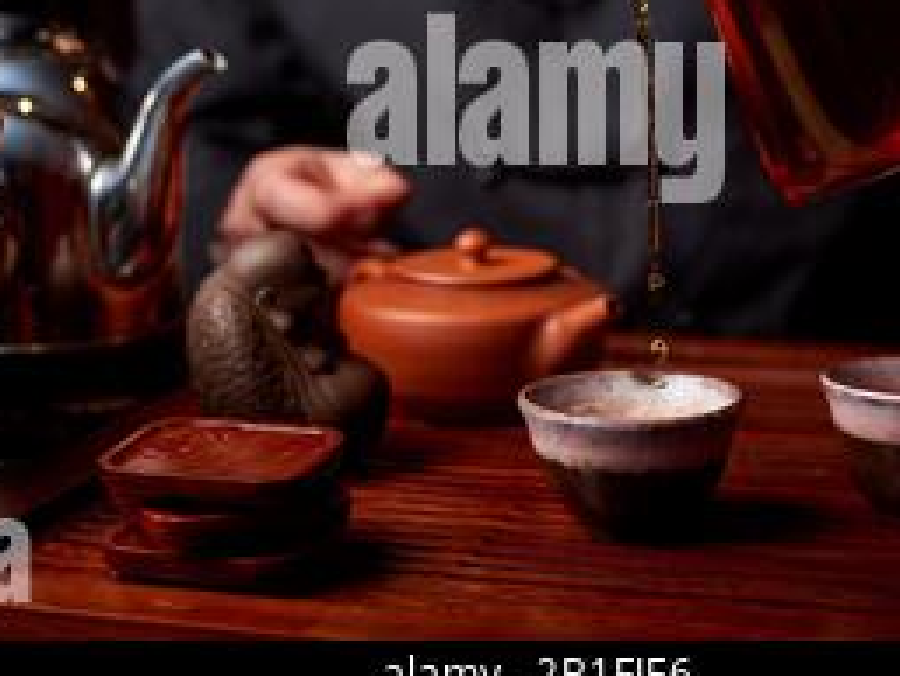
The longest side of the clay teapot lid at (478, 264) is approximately 6.3 cm.
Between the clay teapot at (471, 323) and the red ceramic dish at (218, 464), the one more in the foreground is the red ceramic dish.
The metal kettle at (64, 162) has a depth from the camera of 104.9 cm.
